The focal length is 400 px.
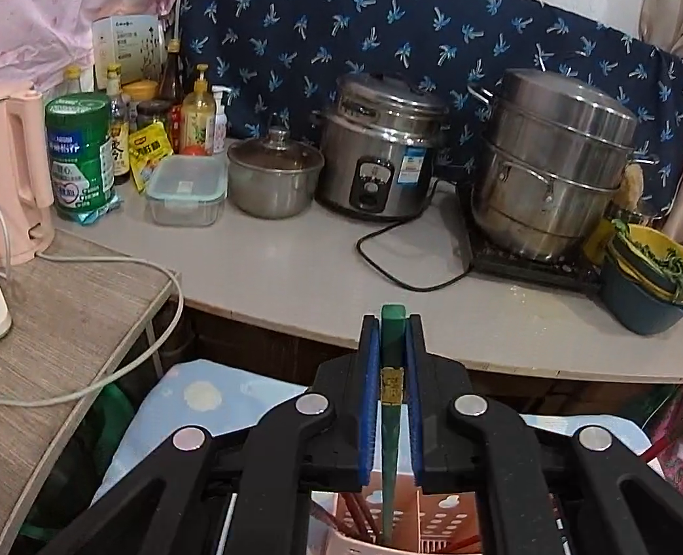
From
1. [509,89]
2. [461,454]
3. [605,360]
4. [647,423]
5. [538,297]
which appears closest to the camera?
[461,454]

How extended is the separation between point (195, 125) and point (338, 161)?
0.35 metres

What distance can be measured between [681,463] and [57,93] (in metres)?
1.63

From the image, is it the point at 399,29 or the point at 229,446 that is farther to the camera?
the point at 399,29

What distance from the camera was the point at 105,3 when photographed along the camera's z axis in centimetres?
62.6

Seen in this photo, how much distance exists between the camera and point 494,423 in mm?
70

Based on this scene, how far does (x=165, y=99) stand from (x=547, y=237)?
85.5cm

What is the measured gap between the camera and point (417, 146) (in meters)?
0.70

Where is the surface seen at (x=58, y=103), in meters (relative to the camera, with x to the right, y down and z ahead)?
(-0.496, -0.266, 0.514)

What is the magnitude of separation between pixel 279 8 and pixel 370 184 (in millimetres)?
530

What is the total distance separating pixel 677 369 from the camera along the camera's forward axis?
0.53m

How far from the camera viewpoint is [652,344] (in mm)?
584

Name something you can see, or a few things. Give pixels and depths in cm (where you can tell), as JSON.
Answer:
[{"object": "green chopstick", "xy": [391, 425]}, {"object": "steel steamer pot", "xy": [555, 177], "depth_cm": 57.0}, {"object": "counter", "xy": [293, 268], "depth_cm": 63.7}, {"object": "pink kettle", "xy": [15, 163]}, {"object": "rice cooker", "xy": [378, 150], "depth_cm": 69.3}]

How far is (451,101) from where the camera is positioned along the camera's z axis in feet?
2.87

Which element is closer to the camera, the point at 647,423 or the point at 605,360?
the point at 605,360

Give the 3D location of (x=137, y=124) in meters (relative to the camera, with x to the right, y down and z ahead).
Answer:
(-0.443, -0.303, 0.733)

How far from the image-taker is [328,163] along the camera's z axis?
0.76m

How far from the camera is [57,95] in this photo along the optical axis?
59.5 centimetres
